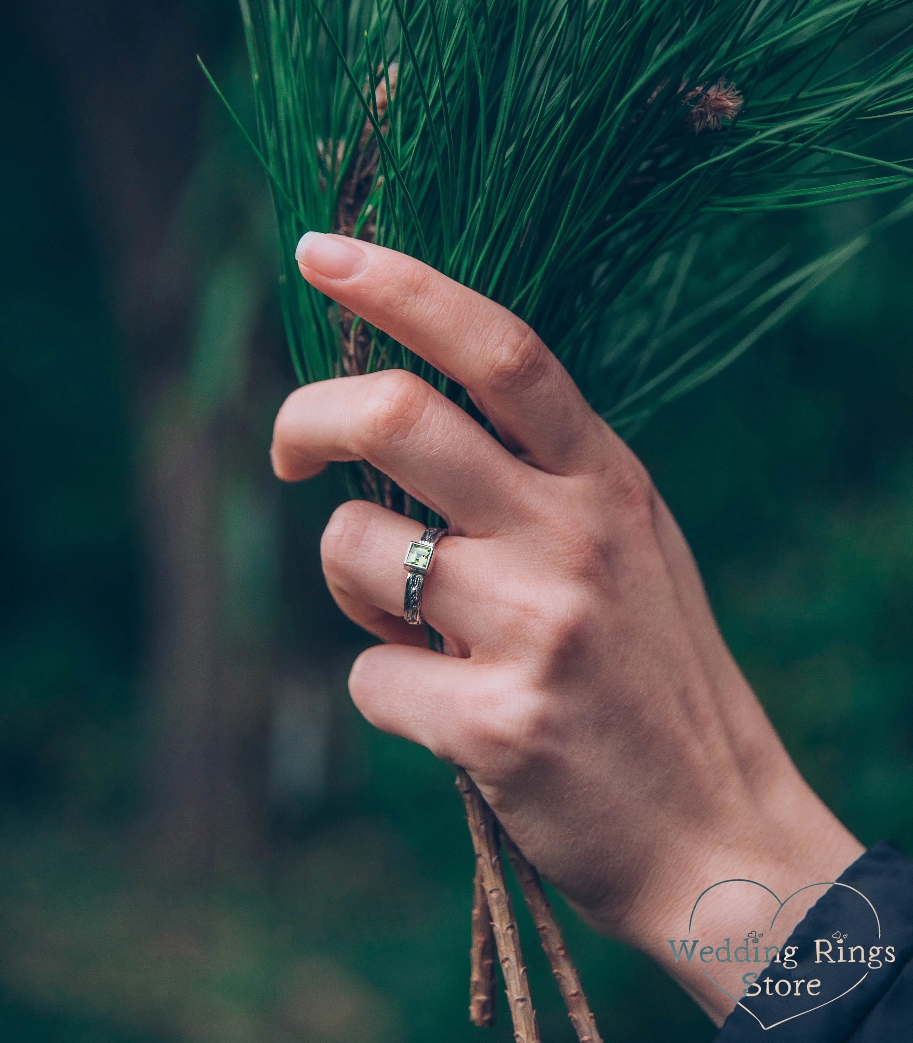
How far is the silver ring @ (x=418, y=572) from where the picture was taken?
~18 centimetres.
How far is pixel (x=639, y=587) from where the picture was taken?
~20 centimetres.
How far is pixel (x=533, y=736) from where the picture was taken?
~18 centimetres.
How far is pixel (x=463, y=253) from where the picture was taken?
~19 centimetres.
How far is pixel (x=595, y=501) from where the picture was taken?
~20 centimetres.
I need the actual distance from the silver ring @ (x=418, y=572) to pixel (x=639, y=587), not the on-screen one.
~5 centimetres.
